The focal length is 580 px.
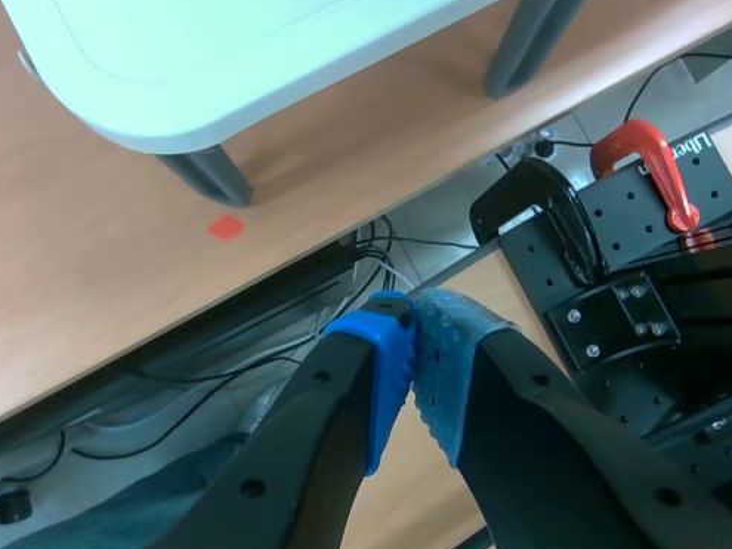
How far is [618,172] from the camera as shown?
472mm

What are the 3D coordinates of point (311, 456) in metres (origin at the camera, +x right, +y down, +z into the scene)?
(-0.007, 0.023, 0.074)

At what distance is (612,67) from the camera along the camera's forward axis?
502 mm

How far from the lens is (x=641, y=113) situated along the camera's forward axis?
119.1 cm

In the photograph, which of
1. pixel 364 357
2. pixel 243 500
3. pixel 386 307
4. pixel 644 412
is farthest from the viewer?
pixel 644 412

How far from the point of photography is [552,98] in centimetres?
49.6

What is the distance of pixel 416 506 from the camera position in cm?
44.8

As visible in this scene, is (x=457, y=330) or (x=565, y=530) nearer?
(x=565, y=530)

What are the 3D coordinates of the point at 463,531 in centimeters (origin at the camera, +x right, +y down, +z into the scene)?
(7.6, 20.2, 44.7)

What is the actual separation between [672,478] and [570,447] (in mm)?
12

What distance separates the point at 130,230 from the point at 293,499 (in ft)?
1.502

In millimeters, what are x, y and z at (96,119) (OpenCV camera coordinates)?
(-116, -67, 251)

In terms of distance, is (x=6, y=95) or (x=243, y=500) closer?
(x=243, y=500)

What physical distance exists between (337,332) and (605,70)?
48.2 cm

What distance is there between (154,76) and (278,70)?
54mm

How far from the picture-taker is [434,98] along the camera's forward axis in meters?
0.491

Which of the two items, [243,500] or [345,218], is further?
[345,218]

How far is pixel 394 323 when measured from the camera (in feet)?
0.377

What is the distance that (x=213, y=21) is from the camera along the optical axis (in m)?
0.256

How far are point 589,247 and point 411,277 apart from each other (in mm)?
686

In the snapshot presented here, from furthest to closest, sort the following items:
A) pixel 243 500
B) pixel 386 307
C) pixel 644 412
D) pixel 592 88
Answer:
pixel 592 88 > pixel 644 412 > pixel 386 307 > pixel 243 500

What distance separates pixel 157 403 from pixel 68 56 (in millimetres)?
987

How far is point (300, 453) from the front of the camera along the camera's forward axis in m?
0.074
